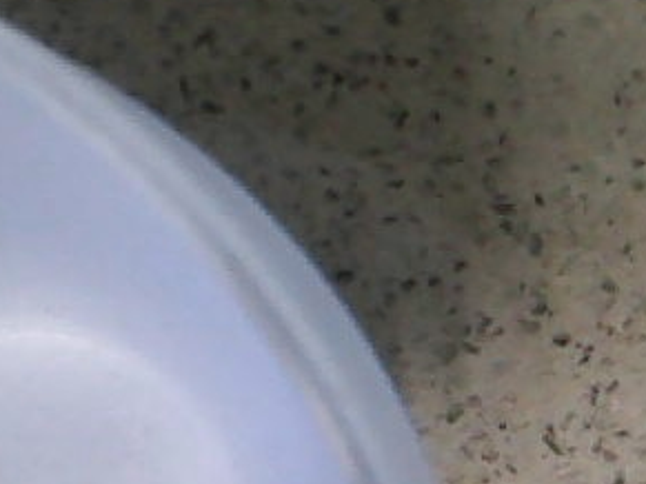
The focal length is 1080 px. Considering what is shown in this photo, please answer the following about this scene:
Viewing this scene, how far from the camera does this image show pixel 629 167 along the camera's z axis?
0.156 metres

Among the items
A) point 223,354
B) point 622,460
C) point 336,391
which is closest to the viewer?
point 336,391

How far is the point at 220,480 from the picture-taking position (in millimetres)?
143

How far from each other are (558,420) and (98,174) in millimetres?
75

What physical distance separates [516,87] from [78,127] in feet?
0.240

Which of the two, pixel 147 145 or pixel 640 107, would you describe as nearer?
pixel 147 145

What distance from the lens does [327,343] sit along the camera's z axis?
0.106 metres

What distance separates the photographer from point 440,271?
0.160m

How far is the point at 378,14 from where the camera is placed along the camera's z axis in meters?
0.164

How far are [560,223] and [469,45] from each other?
29 mm

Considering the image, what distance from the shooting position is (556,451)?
0.157 m

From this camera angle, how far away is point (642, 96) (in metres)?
0.156

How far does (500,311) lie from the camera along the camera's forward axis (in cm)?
15.8

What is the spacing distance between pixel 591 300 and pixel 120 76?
78 mm

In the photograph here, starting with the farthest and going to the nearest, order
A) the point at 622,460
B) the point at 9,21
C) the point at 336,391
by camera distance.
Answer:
the point at 9,21 → the point at 622,460 → the point at 336,391

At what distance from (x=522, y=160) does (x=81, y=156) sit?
66mm

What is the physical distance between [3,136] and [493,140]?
6.9 cm

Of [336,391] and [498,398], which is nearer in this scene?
[336,391]

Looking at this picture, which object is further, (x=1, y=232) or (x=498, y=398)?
(x=498, y=398)

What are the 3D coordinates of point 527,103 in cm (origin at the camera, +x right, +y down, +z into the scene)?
(3.0, -2.1, 15.9)

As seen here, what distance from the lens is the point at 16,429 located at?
0.150 metres

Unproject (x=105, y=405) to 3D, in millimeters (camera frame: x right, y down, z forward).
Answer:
(-28, 22, 147)

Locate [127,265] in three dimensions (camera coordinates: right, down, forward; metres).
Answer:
(-0.023, 0.003, 0.134)
